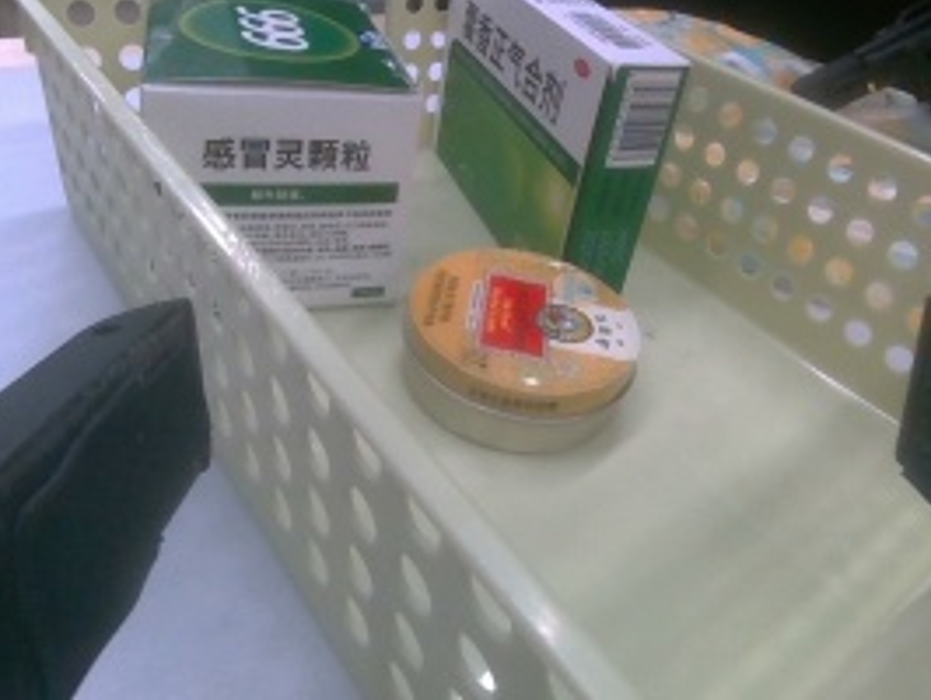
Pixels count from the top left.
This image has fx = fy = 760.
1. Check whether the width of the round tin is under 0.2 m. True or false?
True.
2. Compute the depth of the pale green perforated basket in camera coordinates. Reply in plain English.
Roughly 0.193 m from the viewpoint.
